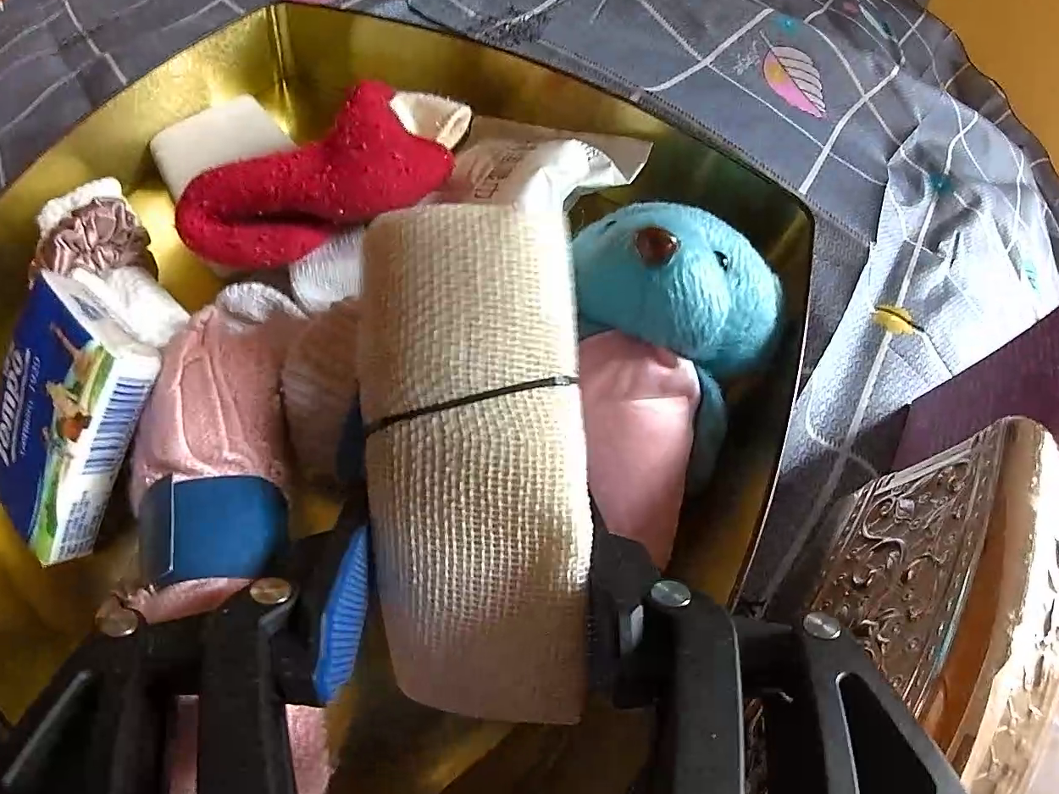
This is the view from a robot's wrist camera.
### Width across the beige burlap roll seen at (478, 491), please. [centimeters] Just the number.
4.2

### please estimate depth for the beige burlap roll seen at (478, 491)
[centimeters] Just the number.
9.1

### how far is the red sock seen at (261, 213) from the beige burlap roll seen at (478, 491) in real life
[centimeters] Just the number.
11.2

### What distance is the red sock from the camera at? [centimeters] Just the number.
15.0

